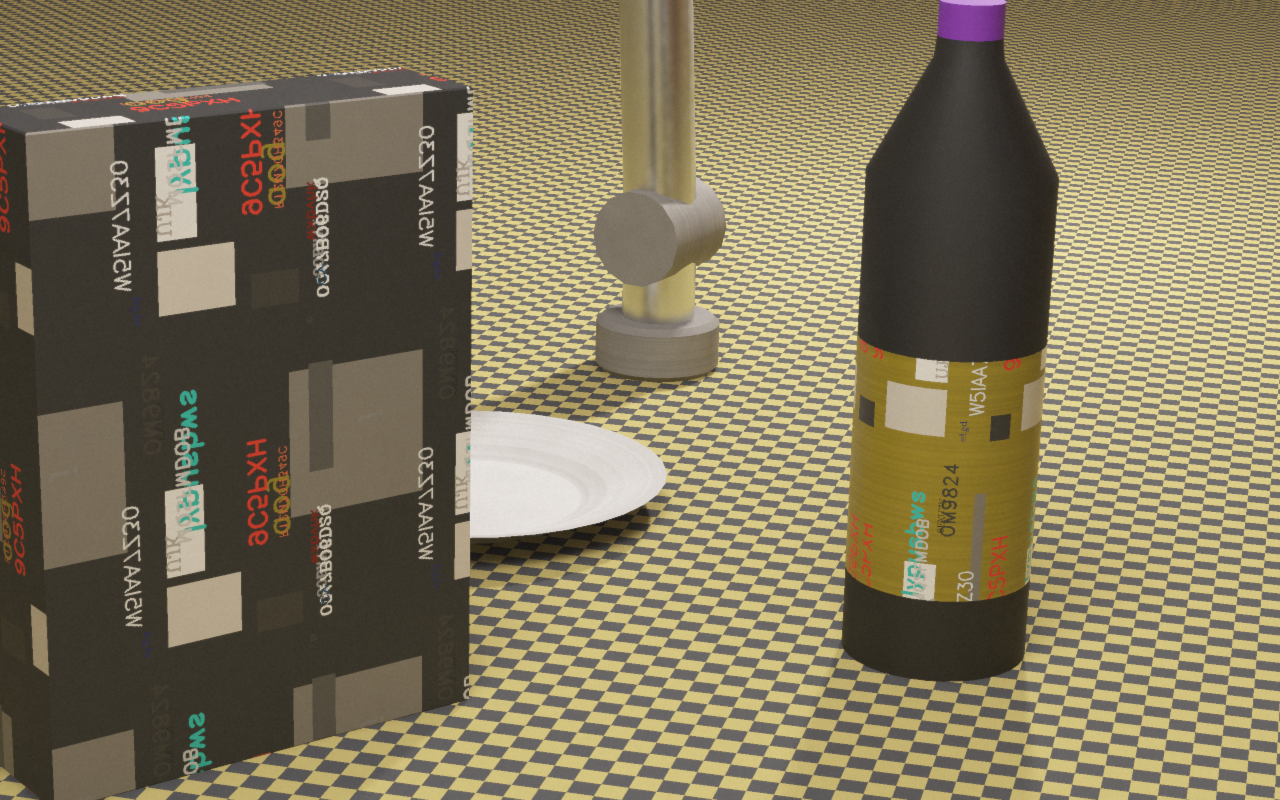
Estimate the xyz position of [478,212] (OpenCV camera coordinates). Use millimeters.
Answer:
(-132, -153, 2134)

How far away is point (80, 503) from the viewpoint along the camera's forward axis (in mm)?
1038

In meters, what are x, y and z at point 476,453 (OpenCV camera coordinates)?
(-0.094, 0.031, 1.510)

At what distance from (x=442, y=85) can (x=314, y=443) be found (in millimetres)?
160

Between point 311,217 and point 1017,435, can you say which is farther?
point 1017,435

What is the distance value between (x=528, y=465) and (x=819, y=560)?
207mm

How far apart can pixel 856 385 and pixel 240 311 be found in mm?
308

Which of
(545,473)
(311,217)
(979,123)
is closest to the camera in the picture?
(311,217)

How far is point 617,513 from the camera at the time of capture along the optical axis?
137.7cm

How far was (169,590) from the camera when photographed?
107.3 cm

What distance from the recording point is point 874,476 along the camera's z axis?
1.209m

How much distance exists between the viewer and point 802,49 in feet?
9.742

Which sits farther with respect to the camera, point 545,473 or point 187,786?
point 545,473

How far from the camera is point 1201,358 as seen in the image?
176.7cm

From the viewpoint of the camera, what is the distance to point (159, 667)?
108.0cm

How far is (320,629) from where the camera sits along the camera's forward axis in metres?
1.125

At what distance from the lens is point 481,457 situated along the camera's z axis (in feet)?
4.943

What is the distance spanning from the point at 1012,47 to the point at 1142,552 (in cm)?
170.5

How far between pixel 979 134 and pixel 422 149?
24.9 cm

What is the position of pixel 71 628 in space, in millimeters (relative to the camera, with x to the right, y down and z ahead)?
(-228, 92, 1049)

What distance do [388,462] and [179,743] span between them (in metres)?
0.147

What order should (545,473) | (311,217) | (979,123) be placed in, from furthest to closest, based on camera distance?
(545,473)
(979,123)
(311,217)
